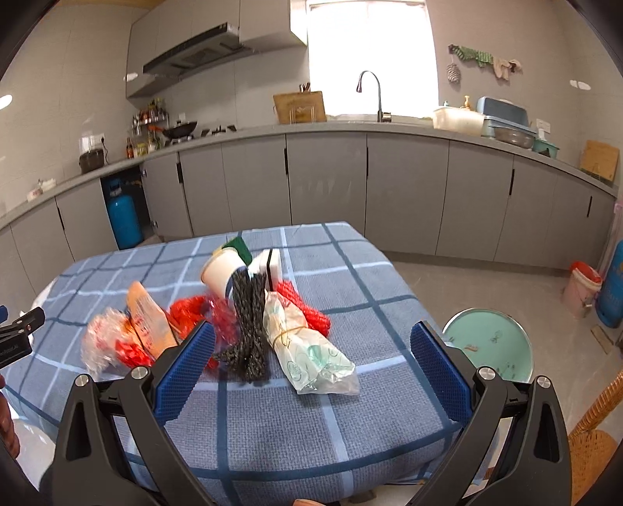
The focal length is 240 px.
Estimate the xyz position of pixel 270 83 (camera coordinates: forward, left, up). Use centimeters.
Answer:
(150.7, 32.9, 134.4)

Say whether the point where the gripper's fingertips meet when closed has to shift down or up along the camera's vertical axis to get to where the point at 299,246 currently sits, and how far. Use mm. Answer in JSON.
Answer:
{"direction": "up", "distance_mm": 55}

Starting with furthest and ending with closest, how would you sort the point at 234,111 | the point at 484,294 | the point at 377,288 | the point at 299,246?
1. the point at 234,111
2. the point at 484,294
3. the point at 299,246
4. the point at 377,288

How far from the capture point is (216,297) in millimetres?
330

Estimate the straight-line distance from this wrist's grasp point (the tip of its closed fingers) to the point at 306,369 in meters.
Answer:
0.091

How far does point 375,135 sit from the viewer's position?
1050 mm

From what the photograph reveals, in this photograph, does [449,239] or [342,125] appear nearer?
[342,125]

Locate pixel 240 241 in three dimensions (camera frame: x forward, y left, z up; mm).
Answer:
(406, 125, 25)

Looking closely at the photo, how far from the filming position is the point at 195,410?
0.189 meters

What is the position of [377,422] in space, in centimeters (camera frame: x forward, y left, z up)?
(17.9, -6.1, -15.5)

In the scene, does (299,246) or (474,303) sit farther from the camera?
(474,303)

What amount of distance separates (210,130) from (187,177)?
1.326 feet

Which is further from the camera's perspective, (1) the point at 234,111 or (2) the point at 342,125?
(1) the point at 234,111

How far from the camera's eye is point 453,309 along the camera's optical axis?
3.213 feet

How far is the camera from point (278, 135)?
117.3cm

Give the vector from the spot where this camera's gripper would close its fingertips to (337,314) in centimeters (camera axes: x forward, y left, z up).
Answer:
(19.5, -3.3, -4.4)

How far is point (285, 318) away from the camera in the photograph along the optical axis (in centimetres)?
25.6

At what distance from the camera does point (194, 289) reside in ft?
1.235

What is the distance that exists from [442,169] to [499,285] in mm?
749

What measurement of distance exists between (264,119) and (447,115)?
52.91 inches

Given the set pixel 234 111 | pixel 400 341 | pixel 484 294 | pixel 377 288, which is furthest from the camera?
pixel 234 111

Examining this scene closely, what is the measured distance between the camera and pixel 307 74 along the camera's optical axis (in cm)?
141.3

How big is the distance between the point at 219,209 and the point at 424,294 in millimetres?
1342

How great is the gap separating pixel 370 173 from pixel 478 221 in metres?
0.667

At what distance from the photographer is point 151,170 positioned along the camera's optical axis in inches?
58.46

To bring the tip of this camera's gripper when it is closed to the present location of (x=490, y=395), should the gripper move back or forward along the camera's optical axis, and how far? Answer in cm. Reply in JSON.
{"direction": "back", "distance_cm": 8.0}

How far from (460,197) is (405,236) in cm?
37.9
